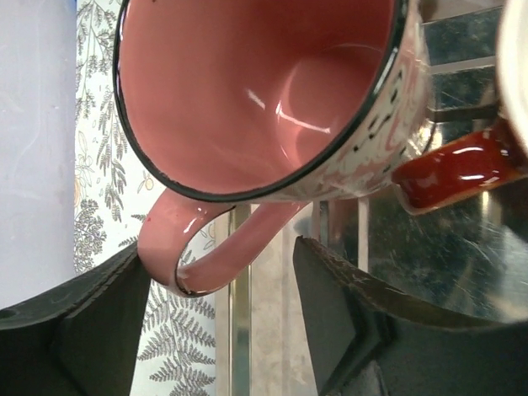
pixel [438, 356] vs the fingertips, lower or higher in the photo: lower
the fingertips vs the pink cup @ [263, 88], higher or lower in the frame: lower
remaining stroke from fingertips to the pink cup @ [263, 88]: 69 millimeters
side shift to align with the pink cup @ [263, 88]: right by 16 millimeters
